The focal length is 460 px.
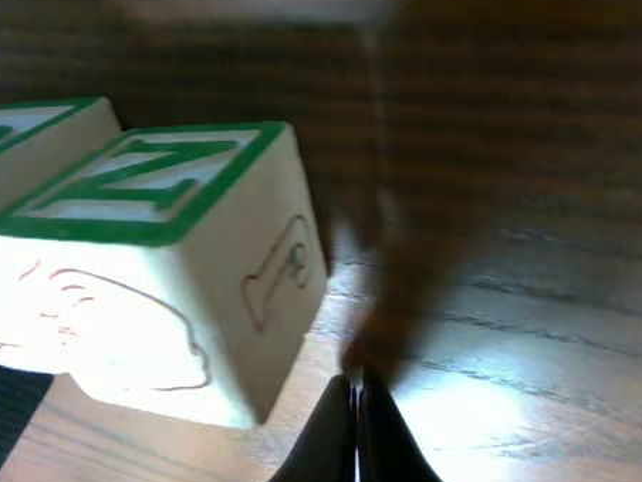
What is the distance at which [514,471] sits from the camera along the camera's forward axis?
9.5 centimetres

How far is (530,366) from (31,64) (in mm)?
93

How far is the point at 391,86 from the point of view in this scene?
0.06 meters

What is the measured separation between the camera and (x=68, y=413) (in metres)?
0.15

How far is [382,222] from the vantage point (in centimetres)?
6.9

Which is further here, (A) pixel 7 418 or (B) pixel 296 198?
(A) pixel 7 418

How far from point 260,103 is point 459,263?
37 mm

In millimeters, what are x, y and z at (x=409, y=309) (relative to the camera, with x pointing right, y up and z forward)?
(15, -12, 77)

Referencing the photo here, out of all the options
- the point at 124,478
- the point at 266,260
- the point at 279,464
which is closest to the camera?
the point at 266,260

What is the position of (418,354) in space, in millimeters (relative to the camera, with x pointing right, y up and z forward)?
(18, -21, 84)

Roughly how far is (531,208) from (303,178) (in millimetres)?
32

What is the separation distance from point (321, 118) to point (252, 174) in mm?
14

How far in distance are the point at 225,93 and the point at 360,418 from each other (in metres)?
0.05

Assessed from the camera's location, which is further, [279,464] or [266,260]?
[279,464]

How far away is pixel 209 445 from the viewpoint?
13.5 centimetres

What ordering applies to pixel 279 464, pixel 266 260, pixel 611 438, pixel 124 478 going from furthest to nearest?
pixel 124 478, pixel 279 464, pixel 611 438, pixel 266 260

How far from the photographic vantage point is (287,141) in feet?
0.20

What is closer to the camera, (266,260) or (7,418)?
(266,260)

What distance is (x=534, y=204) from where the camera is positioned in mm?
59

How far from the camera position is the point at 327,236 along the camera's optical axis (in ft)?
0.24

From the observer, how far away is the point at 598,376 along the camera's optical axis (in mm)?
72

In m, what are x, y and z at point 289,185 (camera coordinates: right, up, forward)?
(-0.004, 0.007, 0.062)
